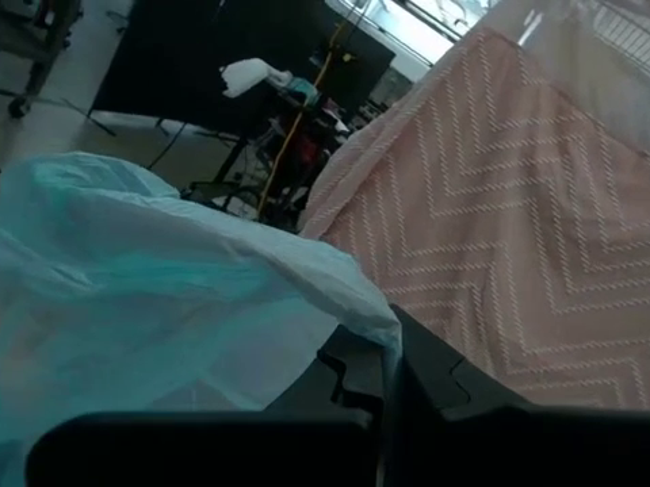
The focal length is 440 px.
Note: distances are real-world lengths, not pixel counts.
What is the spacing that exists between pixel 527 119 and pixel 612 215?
0.860 feet

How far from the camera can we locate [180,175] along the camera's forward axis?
3.111 metres

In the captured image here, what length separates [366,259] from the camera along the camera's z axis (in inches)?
41.32

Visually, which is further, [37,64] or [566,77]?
[37,64]

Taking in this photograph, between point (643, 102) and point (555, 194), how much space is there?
248mm

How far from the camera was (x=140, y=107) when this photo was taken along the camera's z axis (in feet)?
10.513

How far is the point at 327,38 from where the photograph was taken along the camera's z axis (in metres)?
2.571

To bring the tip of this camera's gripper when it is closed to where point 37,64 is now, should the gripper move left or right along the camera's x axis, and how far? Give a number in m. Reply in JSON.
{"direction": "left", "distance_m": 1.652}

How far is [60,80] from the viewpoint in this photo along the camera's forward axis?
2992mm

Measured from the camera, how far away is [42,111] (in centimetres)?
266.3

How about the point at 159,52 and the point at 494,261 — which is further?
the point at 159,52

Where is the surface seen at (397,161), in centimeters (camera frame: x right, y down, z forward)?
(16.7, -18.8, 101.0)

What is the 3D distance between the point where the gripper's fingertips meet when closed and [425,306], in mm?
950

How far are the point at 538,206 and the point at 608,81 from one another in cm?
28.6

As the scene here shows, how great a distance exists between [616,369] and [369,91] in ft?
6.849

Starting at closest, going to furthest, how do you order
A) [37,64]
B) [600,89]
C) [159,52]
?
[600,89], [37,64], [159,52]

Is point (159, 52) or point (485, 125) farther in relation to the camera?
point (159, 52)

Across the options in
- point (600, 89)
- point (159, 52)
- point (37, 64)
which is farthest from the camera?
point (159, 52)

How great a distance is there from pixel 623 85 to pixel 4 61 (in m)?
3.373

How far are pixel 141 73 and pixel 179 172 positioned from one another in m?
0.711

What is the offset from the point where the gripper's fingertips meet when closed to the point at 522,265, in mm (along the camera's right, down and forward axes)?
(415, 30, 834)

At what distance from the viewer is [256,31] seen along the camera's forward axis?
2881mm

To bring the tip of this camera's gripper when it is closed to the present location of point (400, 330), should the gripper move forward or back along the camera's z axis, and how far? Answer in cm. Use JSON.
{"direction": "back", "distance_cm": 2.2}

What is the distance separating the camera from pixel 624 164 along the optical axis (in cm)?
88.3

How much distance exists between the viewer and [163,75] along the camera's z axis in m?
3.097

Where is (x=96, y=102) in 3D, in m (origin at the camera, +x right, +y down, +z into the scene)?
(-1.556, -0.965, 2.994)

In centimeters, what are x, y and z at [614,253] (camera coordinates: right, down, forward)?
(59.3, 2.1, 88.6)
